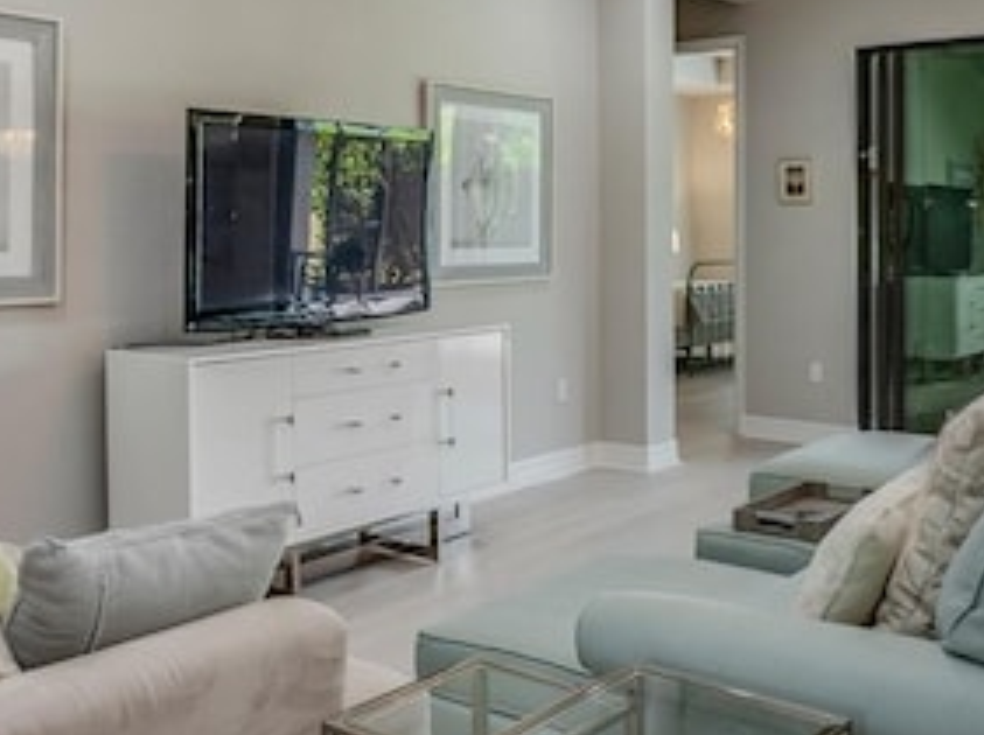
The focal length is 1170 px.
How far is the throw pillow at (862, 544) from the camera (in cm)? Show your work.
Opposite edges: (916, 463), (848, 625)
True span ≈ 27.5 cm
Apparent span = √((916 - 848)² + (625 - 463)²) = 176 px
Depth = focal length × true span / apparent span = 1170 × 27.5 / 176 = 182.8 cm
